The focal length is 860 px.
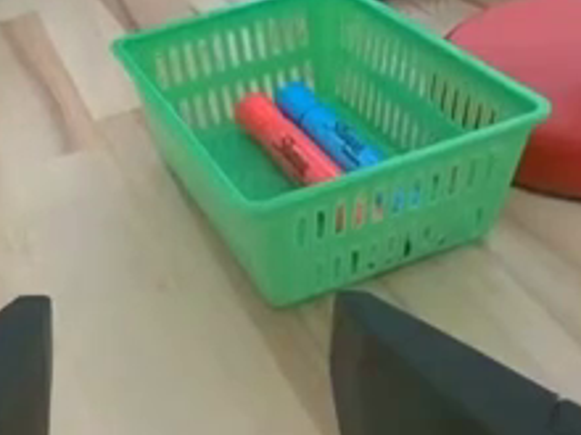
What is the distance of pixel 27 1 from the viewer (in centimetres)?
58.9

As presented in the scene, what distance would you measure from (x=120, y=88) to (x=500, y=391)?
0.408 meters

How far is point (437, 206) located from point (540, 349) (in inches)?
2.20

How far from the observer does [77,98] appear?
0.458 m

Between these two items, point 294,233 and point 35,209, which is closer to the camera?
point 294,233

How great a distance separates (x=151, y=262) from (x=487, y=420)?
0.274m

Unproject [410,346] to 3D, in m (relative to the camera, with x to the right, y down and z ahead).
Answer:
(0.012, 0.013, 0.092)

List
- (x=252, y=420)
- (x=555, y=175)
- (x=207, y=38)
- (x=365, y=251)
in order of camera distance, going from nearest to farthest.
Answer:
(x=252, y=420)
(x=365, y=251)
(x=555, y=175)
(x=207, y=38)

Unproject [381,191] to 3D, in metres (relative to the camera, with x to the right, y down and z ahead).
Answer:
(0.028, -0.009, 0.289)

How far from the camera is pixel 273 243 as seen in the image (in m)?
0.283

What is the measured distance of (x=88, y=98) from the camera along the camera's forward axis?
0.457 metres

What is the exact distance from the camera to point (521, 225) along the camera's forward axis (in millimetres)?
345

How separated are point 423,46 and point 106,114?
0.568 ft

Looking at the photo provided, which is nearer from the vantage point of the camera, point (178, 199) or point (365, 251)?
point (365, 251)

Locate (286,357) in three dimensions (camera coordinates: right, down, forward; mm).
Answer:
(-3, 47, 295)

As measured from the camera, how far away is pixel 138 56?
37.8 centimetres

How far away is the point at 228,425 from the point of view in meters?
0.273

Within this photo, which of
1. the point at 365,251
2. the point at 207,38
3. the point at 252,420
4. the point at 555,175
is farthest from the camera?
the point at 207,38

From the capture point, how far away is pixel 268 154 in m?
0.388

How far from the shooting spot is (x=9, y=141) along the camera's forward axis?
1.399 feet

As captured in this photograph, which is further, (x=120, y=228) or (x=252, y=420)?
(x=120, y=228)

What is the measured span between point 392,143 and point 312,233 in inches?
4.28

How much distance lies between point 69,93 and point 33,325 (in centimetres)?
39.7
